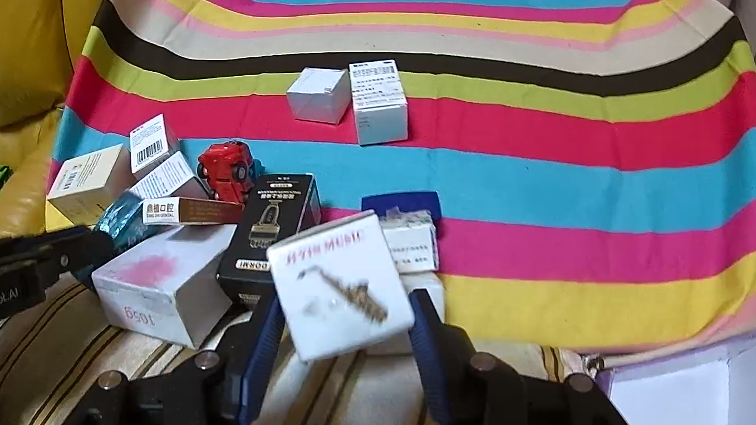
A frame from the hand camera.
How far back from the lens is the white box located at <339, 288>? 109 millimeters
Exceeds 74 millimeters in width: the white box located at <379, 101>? no
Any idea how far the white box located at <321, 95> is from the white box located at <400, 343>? 205 millimeters
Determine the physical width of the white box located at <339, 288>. 39 millimeters
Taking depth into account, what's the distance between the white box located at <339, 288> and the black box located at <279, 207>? 103 millimeters
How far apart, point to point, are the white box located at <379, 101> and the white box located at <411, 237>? 125 millimeters
